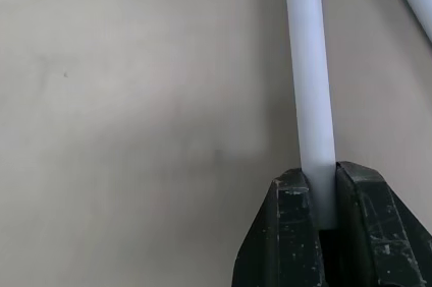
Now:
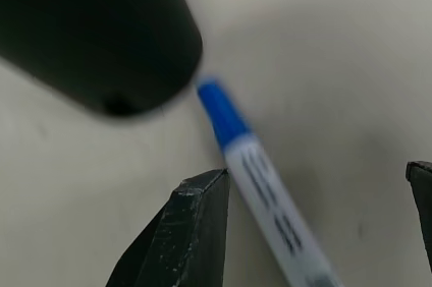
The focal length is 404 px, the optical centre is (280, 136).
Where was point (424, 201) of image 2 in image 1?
on the gripper
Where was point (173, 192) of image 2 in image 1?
on the gripper
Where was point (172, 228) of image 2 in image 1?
on the gripper
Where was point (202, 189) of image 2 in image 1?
on the gripper
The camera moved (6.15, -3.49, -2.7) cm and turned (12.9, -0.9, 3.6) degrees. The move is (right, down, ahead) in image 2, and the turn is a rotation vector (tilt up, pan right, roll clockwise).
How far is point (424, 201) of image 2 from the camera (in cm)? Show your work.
Match in image 1: it moves with the camera, so can't triangulate
Depth by eye ≈ 9.9 cm
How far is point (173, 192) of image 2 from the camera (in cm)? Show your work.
Match in image 1: it moves with the camera, so can't triangulate
Depth by eye ≈ 7.9 cm
